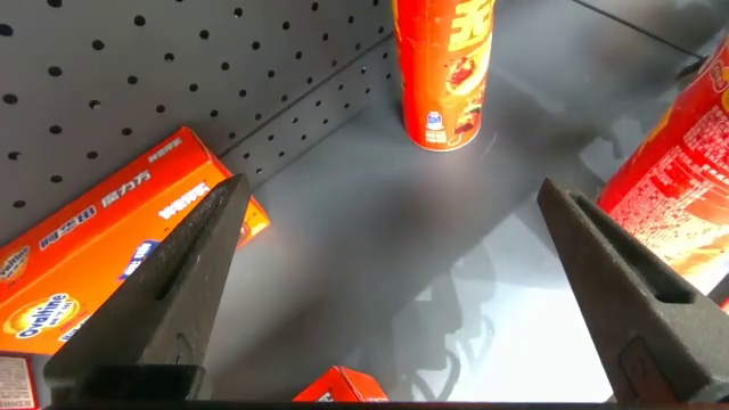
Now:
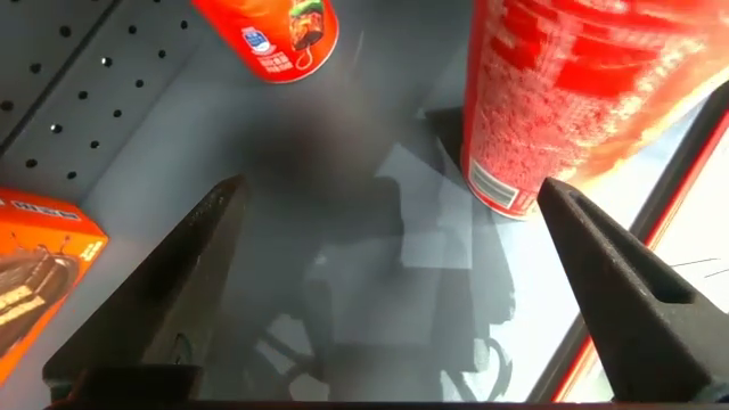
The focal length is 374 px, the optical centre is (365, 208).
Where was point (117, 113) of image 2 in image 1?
[304, 137]
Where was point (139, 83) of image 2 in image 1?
[325, 121]
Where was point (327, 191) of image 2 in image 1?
[451, 237]
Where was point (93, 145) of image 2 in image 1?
[280, 154]
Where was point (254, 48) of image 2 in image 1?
[429, 124]
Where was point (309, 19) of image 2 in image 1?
[471, 116]
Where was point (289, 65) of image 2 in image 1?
[444, 140]
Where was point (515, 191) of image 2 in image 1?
hidden
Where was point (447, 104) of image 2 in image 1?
hidden
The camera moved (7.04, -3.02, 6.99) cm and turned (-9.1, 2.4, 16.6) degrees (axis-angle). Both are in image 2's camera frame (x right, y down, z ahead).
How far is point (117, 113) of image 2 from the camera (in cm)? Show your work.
Match in image 1: (304, 137)
Lens distortion: small
With the camera's turn undone = (304, 137) rotated by (9.1, -2.4, -16.6) degrees = (258, 97)
Disparity in x = 258 − 117 = 141 px
Pixels from centre = 258 − 365 = -107 px
Depth = (focal length × move right − pixels from centre × move ahead) / disparity = (374 × 7.04 − (-107) × 6.99) / 141 = (2632.96 − (-747.93)) / 141 = 3380.89 / 141 = 24.0 cm
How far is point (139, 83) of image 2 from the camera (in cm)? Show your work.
Match in image 1: (325, 121)
Lens distortion: small
With the camera's turn undone = (325, 121) rotated by (9.1, -2.4, -16.6) degrees = (273, 74)
Disparity in x = 273 − 139 = 134 px
Pixels from centre = 273 − 365 = -92 px
Depth = (focal length × move right − pixels from centre × move ahead) / disparity = (374 × 7.04 − (-92) × 6.99) / 134 = (2632.96 − (-643.08)) / 134 = 3276.04 / 134 = 24.4 cm
